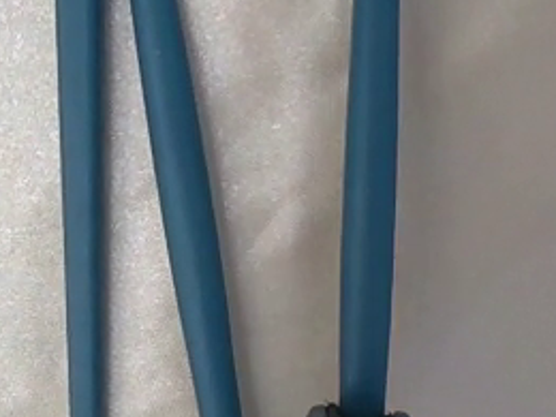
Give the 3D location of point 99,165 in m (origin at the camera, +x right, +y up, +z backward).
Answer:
(-0.029, 0.007, -0.144)

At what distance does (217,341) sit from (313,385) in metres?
0.021

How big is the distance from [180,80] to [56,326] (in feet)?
0.164

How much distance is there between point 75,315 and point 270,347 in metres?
0.035

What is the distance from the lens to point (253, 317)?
15.3 centimetres

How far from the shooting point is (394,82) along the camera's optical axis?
13.5 centimetres

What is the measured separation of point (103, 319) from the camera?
0.153m

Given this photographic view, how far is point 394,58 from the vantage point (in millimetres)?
135

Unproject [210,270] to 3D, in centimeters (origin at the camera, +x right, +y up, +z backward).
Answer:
(-1.1, -1.1, -14.7)

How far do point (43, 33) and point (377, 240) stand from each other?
62 millimetres

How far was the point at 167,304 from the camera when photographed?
0.500 ft

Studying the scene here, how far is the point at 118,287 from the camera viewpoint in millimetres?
151

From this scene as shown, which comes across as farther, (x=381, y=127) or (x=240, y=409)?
(x=240, y=409)

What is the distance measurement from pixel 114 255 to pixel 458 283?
0.202 feet

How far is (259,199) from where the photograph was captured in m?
0.147

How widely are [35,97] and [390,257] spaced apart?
0.063 m

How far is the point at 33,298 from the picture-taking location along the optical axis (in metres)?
0.152

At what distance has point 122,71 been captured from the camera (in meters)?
0.141

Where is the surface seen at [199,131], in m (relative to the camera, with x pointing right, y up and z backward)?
(-0.013, 0.012, -0.143)
